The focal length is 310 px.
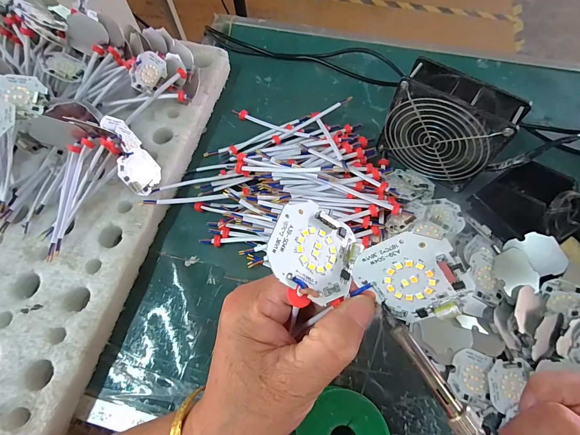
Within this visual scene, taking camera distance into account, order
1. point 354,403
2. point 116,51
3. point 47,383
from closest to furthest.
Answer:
point 354,403 < point 47,383 < point 116,51

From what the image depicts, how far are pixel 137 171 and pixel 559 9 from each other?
2.211 meters

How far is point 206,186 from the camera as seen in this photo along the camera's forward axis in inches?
15.02

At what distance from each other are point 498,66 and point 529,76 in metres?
0.045

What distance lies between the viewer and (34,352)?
293mm

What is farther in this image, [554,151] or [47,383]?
[554,151]

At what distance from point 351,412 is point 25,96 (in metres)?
0.404

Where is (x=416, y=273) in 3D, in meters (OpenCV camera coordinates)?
(0.059, 0.026, 0.146)

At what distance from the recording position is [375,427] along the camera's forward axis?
0.233 metres

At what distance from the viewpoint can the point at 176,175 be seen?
0.388 metres

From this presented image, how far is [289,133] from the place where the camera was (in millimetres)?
419

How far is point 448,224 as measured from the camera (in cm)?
32.6

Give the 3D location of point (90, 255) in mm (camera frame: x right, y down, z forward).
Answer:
(-212, 40, 332)

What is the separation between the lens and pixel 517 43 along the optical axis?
150.6 cm

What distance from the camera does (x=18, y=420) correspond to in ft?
0.903

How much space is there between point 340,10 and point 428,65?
1.560m

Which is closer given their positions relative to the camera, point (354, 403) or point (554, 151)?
point (354, 403)

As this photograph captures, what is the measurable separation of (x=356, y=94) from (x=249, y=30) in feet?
0.725

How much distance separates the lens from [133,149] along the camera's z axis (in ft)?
1.151

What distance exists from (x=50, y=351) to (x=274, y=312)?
270 millimetres

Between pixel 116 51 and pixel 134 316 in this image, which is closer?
pixel 134 316

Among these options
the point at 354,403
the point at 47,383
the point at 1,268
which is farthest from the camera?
the point at 1,268

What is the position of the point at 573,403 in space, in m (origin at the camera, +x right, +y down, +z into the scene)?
(0.139, 0.091, 0.153)
